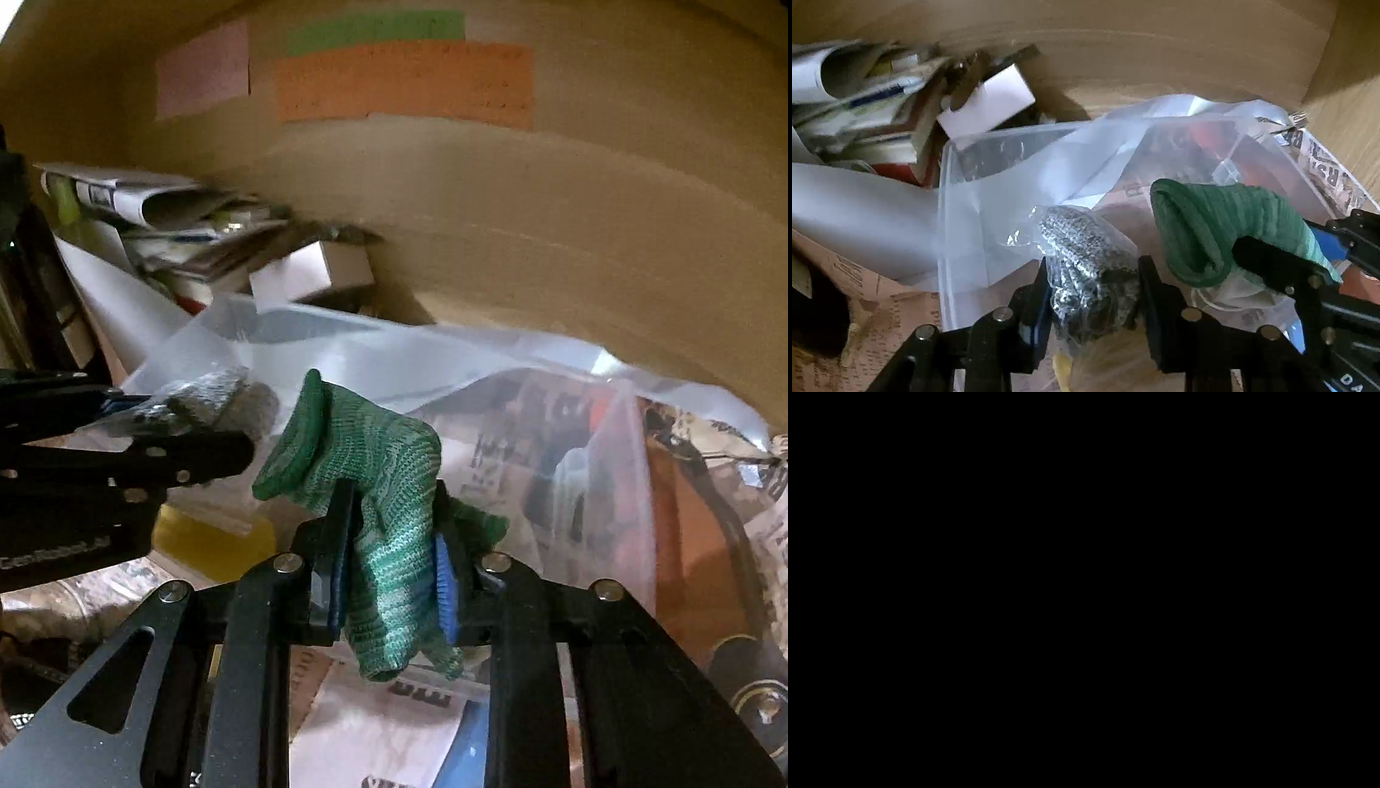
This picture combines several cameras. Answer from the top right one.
What's the actual width across the bagged grey glove at column 1088, row 264?
Answer:
I'd put it at 36 millimetres.
distance from camera to the bagged grey glove at column 1088, row 264?
Answer:
I'd say 93 millimetres.
